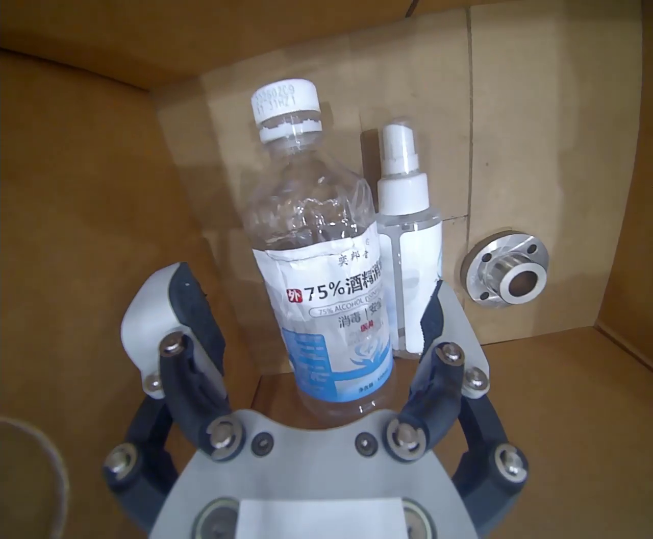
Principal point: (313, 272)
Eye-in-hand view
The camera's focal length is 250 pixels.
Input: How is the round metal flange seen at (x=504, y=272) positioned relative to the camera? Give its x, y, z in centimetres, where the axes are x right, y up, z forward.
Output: 11.6, 0.0, 14.7
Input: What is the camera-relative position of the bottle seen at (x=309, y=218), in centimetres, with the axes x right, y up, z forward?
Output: -0.3, 2.3, 10.5
